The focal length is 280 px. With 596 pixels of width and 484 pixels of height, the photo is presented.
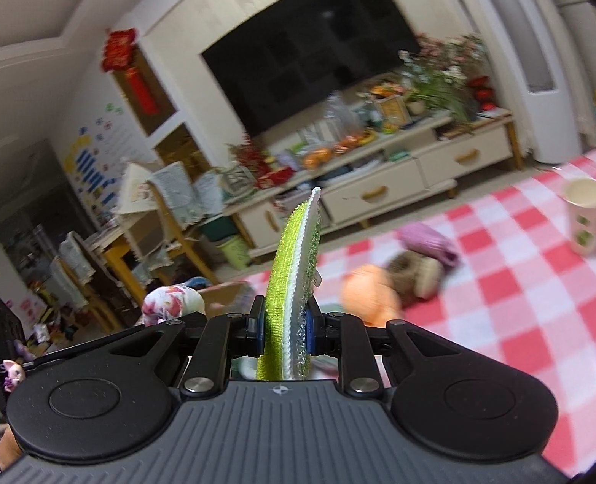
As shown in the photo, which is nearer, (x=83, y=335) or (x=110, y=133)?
(x=110, y=133)

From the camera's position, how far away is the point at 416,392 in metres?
0.05

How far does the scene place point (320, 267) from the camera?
55.2cm

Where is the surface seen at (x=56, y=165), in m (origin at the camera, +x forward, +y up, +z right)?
(2.883, 1.098, -3.508)

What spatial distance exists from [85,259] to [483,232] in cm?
195.4

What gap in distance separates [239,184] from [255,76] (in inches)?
26.56

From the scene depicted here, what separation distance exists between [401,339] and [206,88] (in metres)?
1.91

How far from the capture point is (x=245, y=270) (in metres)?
1.85

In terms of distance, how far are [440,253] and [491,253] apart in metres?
0.09

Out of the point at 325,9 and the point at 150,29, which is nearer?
the point at 325,9

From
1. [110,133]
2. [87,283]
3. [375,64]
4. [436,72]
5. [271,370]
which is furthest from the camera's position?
[110,133]

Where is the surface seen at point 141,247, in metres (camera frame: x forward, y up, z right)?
(1.651, -0.040, -1.018)

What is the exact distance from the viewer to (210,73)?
1509mm

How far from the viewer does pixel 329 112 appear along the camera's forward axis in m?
1.34

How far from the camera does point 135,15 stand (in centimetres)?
130.5

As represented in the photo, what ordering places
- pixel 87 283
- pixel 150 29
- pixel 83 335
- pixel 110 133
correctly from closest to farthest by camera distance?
1. pixel 150 29
2. pixel 87 283
3. pixel 110 133
4. pixel 83 335

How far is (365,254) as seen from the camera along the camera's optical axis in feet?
1.66

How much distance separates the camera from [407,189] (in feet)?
4.28

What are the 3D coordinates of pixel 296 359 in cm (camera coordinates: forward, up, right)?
(10.6, -4.7, 0.0)

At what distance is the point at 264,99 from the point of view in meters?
1.49

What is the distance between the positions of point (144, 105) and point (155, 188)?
0.74m

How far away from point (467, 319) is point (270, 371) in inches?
10.45

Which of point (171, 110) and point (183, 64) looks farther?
point (171, 110)
